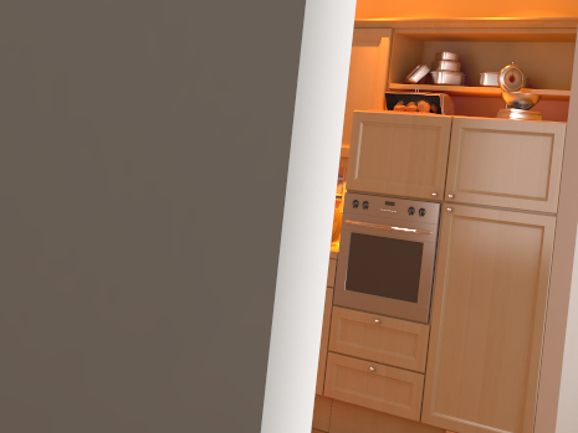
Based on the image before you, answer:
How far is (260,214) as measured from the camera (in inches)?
53.6

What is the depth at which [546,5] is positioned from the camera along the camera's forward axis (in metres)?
5.66

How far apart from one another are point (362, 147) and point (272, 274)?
4.35 metres

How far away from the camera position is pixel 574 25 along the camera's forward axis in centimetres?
521

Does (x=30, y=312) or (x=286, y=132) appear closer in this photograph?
(x=286, y=132)

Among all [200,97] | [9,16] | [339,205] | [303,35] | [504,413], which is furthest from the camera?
[339,205]

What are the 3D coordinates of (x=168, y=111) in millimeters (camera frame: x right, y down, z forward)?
(-161, -142, 1470)

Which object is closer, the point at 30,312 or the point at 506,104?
the point at 30,312

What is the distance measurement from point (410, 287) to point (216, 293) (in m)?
4.10

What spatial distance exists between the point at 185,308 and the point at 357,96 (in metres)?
4.67

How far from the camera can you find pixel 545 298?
16.3ft

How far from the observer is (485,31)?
18.2 feet

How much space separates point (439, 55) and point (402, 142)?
2.15 feet

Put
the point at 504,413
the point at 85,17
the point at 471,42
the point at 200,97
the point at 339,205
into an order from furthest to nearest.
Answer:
the point at 339,205 > the point at 471,42 > the point at 504,413 > the point at 85,17 > the point at 200,97

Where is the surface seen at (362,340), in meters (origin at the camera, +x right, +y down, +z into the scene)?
(0.37, 0.63, 5.62)

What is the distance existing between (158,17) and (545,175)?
3755 mm

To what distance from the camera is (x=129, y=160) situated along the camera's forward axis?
1.52 m

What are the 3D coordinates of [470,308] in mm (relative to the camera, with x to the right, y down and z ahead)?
(856, 432, 5222)

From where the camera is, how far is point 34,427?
1.63 meters

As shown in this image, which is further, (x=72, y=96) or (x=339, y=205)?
(x=339, y=205)

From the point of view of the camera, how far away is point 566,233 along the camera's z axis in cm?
491

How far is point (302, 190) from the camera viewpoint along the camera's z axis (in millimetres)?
1360

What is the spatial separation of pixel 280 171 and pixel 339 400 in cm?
446
